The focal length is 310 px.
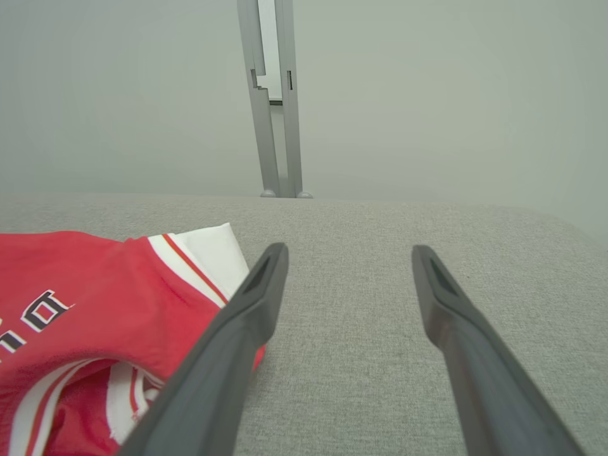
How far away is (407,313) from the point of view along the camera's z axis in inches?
9.69

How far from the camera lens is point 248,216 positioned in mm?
397

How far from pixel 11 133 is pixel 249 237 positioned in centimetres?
80.5

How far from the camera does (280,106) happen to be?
0.673 m

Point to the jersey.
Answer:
[59, 304]

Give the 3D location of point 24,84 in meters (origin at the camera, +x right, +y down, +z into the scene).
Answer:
(-0.609, -0.313, 0.714)

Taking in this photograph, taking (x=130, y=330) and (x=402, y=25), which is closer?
(x=130, y=330)

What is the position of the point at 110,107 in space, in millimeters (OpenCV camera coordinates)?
(-422, -265, 717)

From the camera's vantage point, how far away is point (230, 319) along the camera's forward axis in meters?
0.079

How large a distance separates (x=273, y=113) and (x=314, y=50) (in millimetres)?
154

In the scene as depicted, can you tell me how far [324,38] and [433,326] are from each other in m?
0.629

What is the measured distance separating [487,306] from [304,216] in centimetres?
22.8

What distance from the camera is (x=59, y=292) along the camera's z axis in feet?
0.830

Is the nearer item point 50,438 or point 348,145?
point 50,438

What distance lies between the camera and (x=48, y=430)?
16.3 centimetres

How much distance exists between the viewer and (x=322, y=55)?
0.596 meters

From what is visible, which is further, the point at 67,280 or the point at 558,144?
the point at 558,144

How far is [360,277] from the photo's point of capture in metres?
0.285
